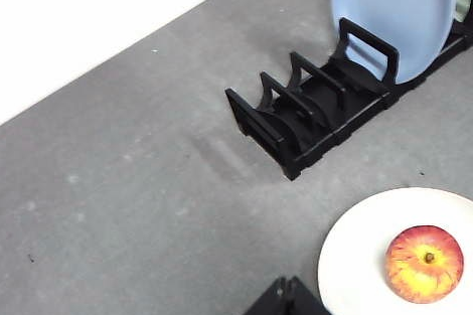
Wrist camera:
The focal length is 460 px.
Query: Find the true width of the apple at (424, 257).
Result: 2.9 in.
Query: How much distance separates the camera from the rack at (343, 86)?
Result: 24.3 in.
